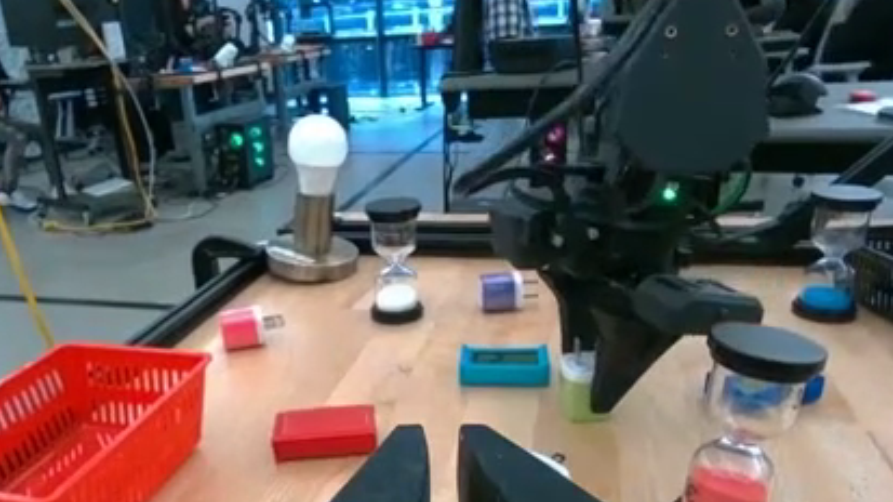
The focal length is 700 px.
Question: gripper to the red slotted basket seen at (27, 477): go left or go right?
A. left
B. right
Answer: A.

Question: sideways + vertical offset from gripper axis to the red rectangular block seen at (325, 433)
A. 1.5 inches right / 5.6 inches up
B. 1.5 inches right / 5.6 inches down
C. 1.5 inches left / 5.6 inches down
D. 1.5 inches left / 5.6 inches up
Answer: C.

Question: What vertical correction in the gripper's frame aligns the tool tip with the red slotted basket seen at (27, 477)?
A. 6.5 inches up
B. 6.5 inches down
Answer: B.

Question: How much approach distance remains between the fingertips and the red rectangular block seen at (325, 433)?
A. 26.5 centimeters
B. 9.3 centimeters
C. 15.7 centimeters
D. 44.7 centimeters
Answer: A.

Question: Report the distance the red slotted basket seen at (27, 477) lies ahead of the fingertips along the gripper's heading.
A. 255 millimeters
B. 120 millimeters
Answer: A.

